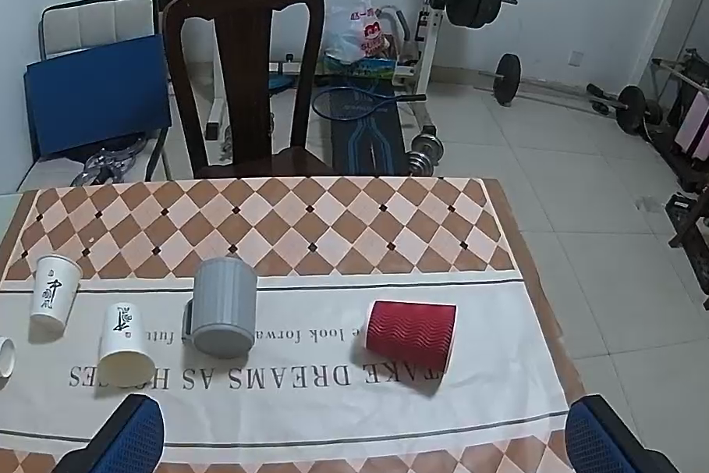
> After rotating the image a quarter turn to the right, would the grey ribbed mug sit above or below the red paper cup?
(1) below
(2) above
2
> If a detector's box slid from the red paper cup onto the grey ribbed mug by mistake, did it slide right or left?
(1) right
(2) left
2
